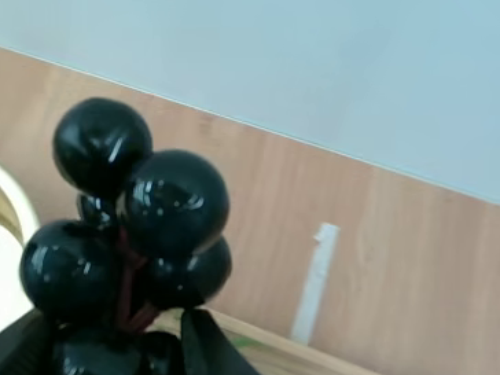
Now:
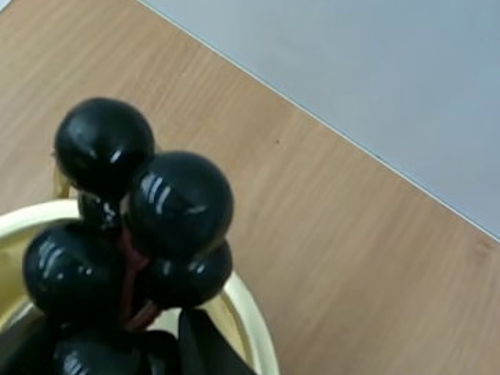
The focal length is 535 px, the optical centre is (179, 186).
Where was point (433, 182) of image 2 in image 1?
[158, 83]
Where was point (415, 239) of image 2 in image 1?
[158, 126]
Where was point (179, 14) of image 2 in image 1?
out of view
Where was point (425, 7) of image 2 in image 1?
out of view
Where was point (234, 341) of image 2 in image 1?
[3, 202]
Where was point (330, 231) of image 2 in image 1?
hidden
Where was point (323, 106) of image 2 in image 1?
[69, 54]
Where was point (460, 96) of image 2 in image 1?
[121, 8]
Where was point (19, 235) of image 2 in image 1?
out of view
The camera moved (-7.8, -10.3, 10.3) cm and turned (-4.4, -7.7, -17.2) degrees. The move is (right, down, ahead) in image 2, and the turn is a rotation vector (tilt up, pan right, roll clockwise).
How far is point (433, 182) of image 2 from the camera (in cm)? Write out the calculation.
Same point in image 1: (158, 83)
Lens distortion: small
With the camera's turn undone = (158, 83) rotated by (4.4, 7.7, 17.2) degrees = (268, 48)
Shift in x = 268 - 433 = -165 px
Pixels from centre = 268 - 179 = 89 px
Depth = (focal length * move right - pixels from centre * move ahead) / shift = (535 * (-7.8) - 89 * 10.3) / (-165) = (-4173 - 916.7) / (-165) = -5089.7 / (-165) = 30.8 cm
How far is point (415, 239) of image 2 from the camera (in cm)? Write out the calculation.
Same point in image 1: (158, 126)
Lens distortion: small
With the camera's turn undone = (158, 126) rotated by (4.4, 7.7, 17.2) degrees = (254, 91)
Shift in x = 254 - 415 = -161 px
Pixels from centre = 254 - 179 = 75 px
Depth = (focal length * move right - pixels from centre * move ahead) / shift = (535 * (-7.8) - 75 * 10.3) / (-161) = (-4173 - 772.5) / (-161) = -4945.5 / (-161) = 30.7 cm
